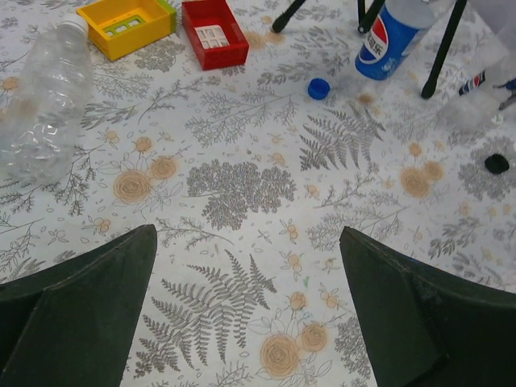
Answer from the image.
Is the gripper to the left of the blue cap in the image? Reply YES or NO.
YES.
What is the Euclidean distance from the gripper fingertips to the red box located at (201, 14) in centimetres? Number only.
42.9
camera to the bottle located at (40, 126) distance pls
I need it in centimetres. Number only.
35.2
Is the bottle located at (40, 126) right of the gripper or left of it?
left
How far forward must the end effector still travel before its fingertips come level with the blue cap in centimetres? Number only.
32.7
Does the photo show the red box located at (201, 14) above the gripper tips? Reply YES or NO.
YES.
